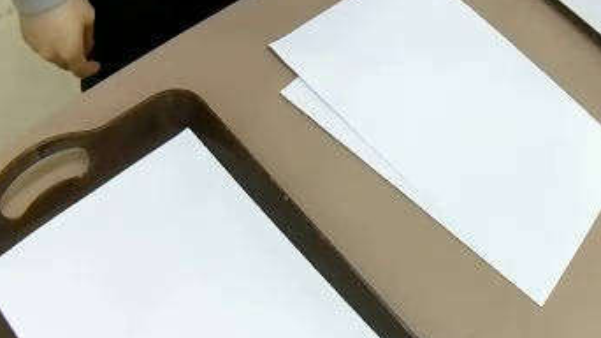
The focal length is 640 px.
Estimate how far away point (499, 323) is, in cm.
50.4
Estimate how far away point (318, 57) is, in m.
0.59
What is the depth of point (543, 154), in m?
0.59
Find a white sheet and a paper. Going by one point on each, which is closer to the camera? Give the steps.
White sheet: at (506, 161), depth ≈ 57.6 cm
Paper: at (166, 266), depth ≈ 46.6 cm
Depths: 46.6 < 57.6
Answer: paper
